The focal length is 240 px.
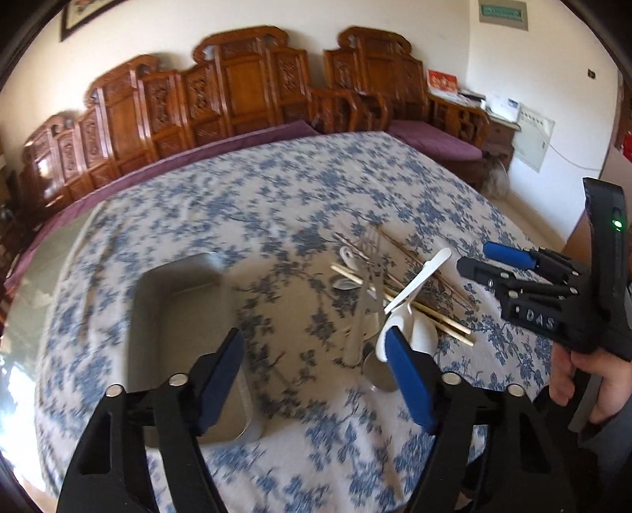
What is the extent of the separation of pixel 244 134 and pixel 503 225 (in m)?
1.21

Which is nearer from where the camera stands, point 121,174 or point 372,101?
point 372,101

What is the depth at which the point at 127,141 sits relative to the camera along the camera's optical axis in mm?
893

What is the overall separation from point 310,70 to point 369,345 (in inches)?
57.02

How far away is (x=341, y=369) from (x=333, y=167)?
17.25 inches

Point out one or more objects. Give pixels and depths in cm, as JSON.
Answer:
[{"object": "blue-flowered tablecloth", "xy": [276, 197], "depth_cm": 43.7}, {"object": "metal spoon", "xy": [379, 374], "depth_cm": 21.7}, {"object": "empty grey metal tray", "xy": [177, 315], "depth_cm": 26.6}]

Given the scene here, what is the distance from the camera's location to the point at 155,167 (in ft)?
3.10

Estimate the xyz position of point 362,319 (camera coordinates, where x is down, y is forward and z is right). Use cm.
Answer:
(5.7, 26.3, 5.2)

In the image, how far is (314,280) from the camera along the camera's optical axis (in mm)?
302

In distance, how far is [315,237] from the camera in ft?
1.17

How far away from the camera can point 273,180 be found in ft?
1.59

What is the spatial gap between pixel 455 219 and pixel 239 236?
14.85 inches

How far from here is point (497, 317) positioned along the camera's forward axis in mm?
249

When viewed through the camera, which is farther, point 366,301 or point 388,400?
point 366,301

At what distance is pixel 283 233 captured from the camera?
364 millimetres

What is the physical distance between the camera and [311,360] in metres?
0.23

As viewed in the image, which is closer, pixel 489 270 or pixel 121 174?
pixel 489 270

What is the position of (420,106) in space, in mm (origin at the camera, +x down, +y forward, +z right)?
(-1087, 1253, 701)
